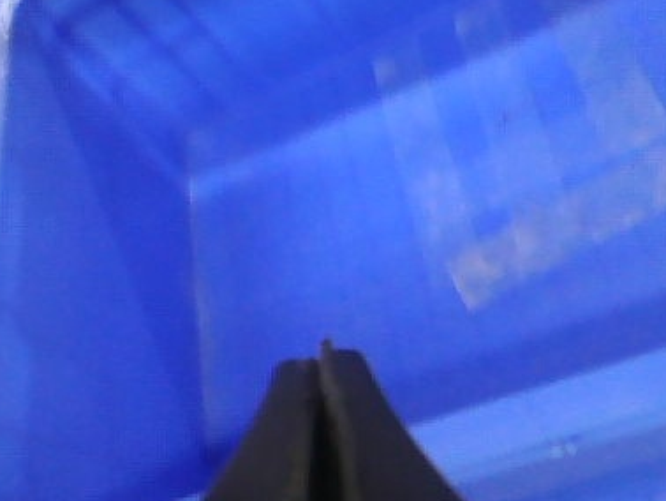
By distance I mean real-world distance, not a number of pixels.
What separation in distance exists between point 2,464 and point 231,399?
0.526 ft

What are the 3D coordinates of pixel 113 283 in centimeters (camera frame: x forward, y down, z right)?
(44.5, 1.7, -11.3)

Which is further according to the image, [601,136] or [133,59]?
[133,59]

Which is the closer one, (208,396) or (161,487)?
(161,487)

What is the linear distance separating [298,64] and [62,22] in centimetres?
14.5

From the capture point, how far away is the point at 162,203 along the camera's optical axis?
20.60 inches

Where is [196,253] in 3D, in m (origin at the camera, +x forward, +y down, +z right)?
(0.532, 0.002, -0.084)

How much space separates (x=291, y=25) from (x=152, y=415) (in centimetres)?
23.7

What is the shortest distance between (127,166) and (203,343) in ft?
0.366

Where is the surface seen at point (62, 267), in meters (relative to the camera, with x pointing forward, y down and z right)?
(0.411, 0.008, -0.129)

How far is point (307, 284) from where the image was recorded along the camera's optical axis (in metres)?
0.494

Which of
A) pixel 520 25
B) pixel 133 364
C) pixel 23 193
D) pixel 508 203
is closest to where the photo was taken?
pixel 23 193

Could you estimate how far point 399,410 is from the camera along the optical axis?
444mm

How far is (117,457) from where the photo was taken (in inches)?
15.70

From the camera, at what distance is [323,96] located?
21.43 inches

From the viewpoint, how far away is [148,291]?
1.545 feet

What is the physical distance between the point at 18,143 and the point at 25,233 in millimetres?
50

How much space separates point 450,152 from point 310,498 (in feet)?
1.381

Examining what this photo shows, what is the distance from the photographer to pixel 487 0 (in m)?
0.514

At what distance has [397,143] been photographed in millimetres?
511

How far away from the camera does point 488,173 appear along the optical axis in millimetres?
480

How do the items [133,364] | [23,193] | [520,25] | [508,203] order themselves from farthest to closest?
1. [520,25]
2. [508,203]
3. [133,364]
4. [23,193]

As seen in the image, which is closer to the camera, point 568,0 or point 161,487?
point 161,487
